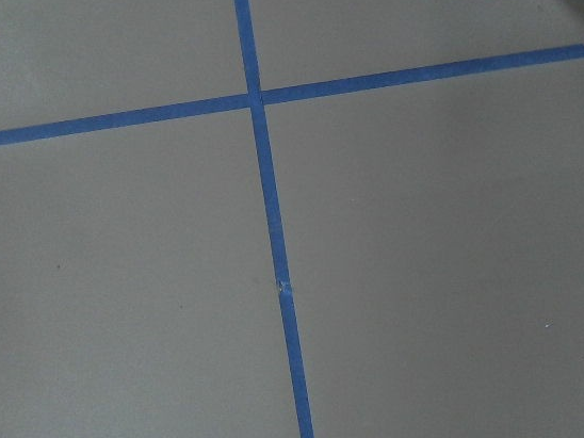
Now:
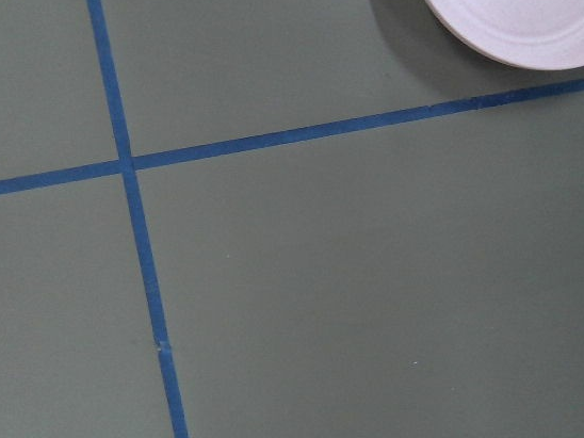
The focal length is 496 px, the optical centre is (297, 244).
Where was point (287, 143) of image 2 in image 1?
[423, 81]
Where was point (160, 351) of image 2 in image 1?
[281, 291]
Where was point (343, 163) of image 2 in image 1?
[483, 105]
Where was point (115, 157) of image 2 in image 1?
[244, 90]
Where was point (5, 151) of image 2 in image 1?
[139, 82]
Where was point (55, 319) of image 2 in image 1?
[181, 252]
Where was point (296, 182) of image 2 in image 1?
[431, 124]
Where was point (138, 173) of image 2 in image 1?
[266, 108]
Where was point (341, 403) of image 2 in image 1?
[462, 360]
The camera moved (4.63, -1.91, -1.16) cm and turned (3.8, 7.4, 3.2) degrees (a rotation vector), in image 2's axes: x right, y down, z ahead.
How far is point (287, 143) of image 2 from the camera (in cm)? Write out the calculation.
In image 1: (423, 81)
Lens distortion: small
Without the rotation = (423, 81) rotated by (-3.8, -7.4, -3.2) degrees = (347, 115)
Parallax in x = 347 - 287 = 60 px
Pixels from centre = 347 - 297 = 50 px
Depth = (focal length * move right - pixels from centre * move ahead) / parallax = (496 * 4.63 - 50 * (-1.16)) / 60 = (2296.48 - (-58)) / 60 = 2354.48 / 60 = 39.2 cm
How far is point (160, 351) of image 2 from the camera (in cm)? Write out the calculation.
In image 1: (281, 291)
Lens distortion: small
Without the rotation = (281, 291) rotated by (-3.8, -7.4, -3.2) degrees = (219, 328)
Parallax in x = 219 - 160 = 59 px
Pixels from centre = 219 - 297 = -78 px
Depth = (focal length * move right - pixels from centre * move ahead) / parallax = (496 * 4.63 - (-78) * (-1.16)) / 59 = (2296.48 - 90.48) / 59 = 2206 / 59 = 37.4 cm
